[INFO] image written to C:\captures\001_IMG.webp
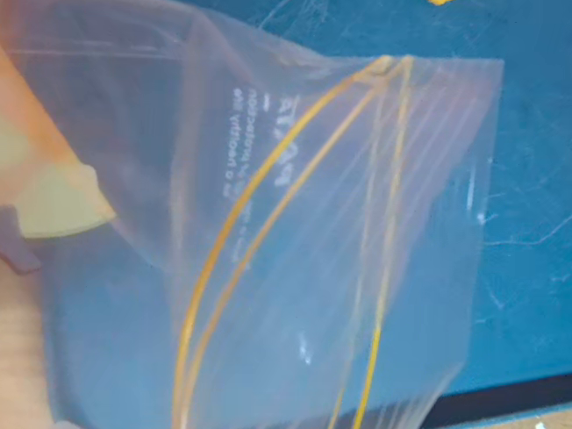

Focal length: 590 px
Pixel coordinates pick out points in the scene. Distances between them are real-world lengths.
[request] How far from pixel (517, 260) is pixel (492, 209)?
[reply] 23 millimetres
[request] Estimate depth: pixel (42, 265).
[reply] 203 millimetres
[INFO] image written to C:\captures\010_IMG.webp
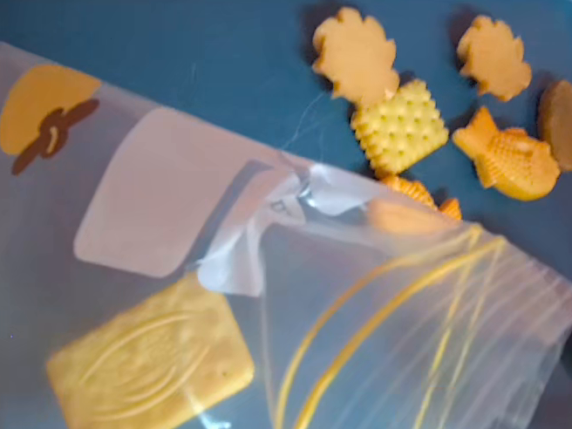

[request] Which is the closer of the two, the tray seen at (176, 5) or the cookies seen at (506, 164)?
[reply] the tray
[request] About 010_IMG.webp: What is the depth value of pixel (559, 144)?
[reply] 329 millimetres
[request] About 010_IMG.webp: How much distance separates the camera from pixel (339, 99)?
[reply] 276 millimetres
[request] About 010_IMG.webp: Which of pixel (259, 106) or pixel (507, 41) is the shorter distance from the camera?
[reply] pixel (259, 106)
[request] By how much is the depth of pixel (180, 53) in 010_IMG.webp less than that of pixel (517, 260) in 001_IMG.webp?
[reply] 38 millimetres
